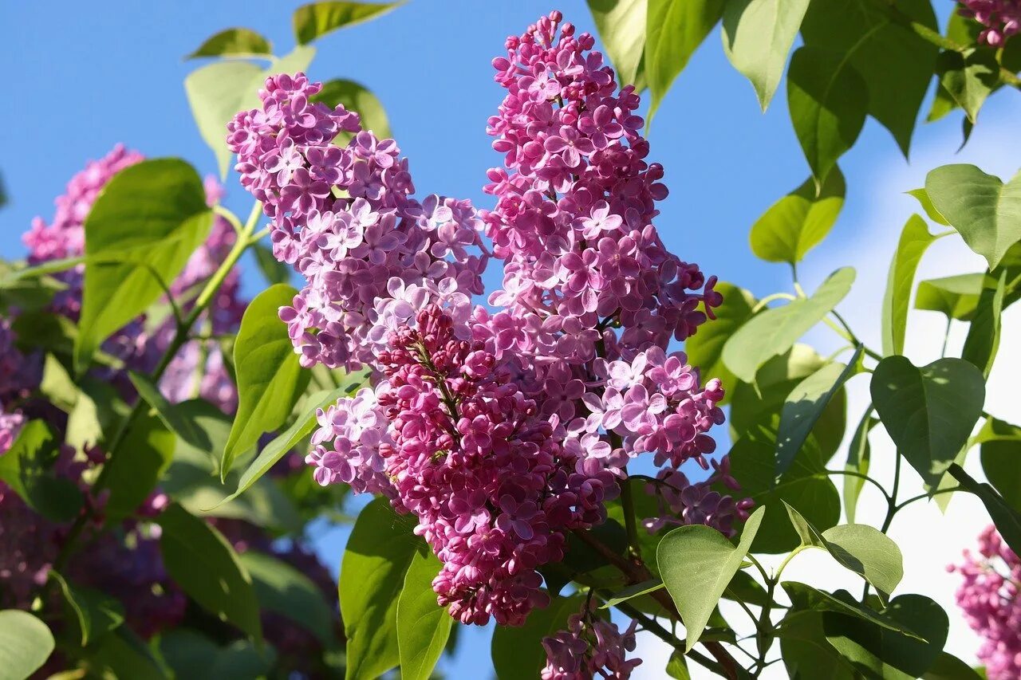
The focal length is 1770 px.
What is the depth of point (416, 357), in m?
0.364
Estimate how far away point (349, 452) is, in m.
0.378
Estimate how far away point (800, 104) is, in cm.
51.1
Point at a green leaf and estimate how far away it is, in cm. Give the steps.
Location: (138, 244)
Endpoints: (75, 364), (181, 160)
Span in pixels = sqrt((181 - 75)^2 + (364 - 160)^2) = 230 px
Physical span ≈ 8.0 cm
Depth = focal length * physical span / span in pixels = 1770 * 8.0 / 230 = 61.6 cm
